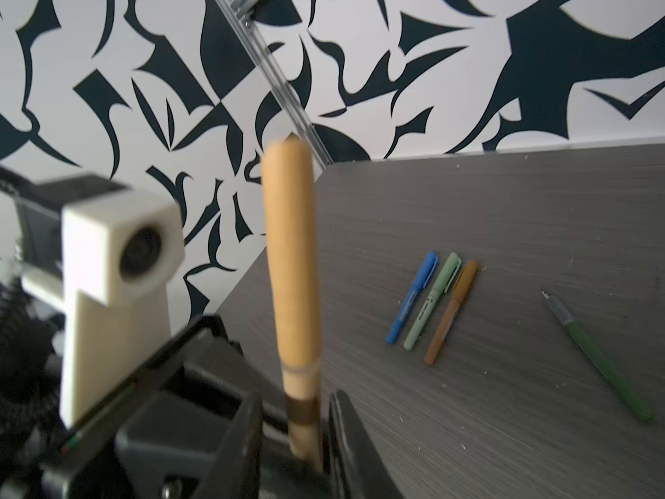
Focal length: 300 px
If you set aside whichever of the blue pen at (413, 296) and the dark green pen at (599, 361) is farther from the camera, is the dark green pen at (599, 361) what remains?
yes
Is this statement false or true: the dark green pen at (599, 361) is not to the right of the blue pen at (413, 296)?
false
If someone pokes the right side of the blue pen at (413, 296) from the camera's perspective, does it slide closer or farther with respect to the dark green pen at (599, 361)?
farther
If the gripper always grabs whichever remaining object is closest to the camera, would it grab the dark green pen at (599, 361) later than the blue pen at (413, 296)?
no
